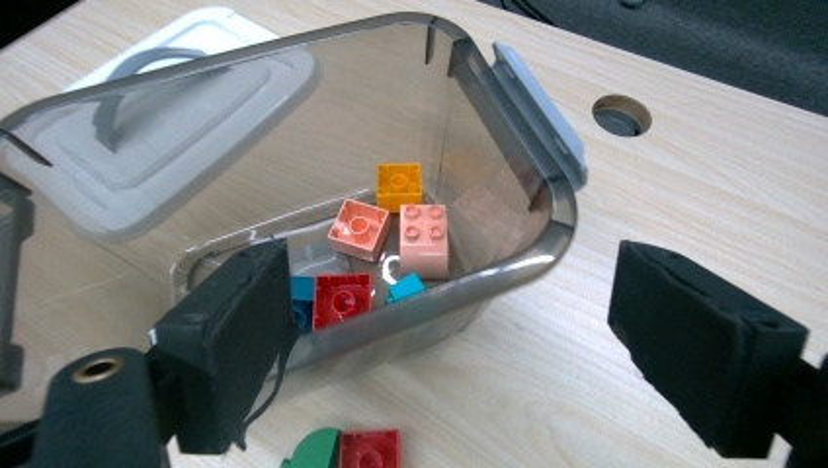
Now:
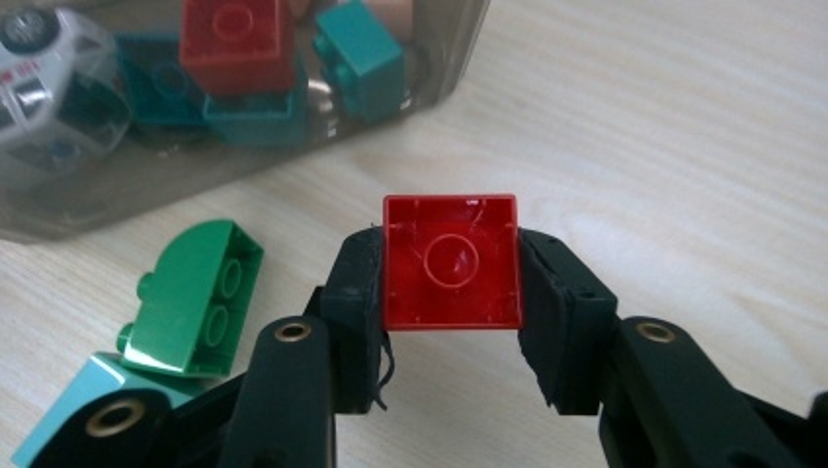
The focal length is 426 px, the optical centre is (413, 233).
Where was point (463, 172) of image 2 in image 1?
[480, 379]
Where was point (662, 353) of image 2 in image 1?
on the gripper
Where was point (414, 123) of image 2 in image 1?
[448, 341]
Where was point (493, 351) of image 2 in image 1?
out of view
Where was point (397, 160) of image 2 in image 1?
[435, 369]
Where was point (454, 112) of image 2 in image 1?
[474, 332]
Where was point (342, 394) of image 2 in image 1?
on the gripper
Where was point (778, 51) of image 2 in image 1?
hidden
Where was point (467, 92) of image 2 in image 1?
[484, 317]
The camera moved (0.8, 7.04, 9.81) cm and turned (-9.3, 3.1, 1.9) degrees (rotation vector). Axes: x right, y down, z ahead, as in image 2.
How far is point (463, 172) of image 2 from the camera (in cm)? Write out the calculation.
In image 1: (480, 379)
Lens distortion: small
Corrected for the turn = (480, 379) rotated by (9.3, -3.1, -1.9) degrees = (458, 303)
Parallax in y = 303 - 172 = 131 px
Pixels from centre = 303 - 233 = 70 px
Depth = (focal length * move down - pixels from centre * move ahead) / parallax = (426 * 7.04 - 70 * 9.81) / 131 = (2999.04 - 686.7) / 131 = 2312.34 / 131 = 17.7 cm
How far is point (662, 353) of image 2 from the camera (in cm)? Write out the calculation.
In image 1: it moves with the camera, so can't triangulate
Depth ~ 6.4 cm
